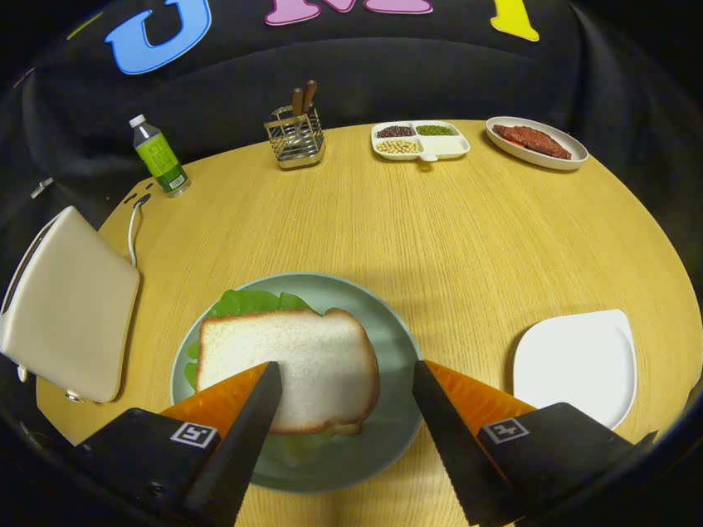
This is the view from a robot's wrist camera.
Which one's further back, the surface at (267, 358) or the surface at (349, 257)?
(1) the surface at (349, 257) (2) the surface at (267, 358)

(1)

depth of the surface at (550, 356)
(1) 165 millimeters (2) 339 millimeters

(1)

Estimate how far from the lens the surface at (520, 290) is.
(1) 221 millimeters (2) 402 millimeters (3) 732 millimeters (4) 121 millimeters

(1)

Quick one: depth of the surface at (346, 166)?
(1) 1553 millimeters (2) 403 millimeters (3) 3050 millimeters (4) 791 millimeters

(2)

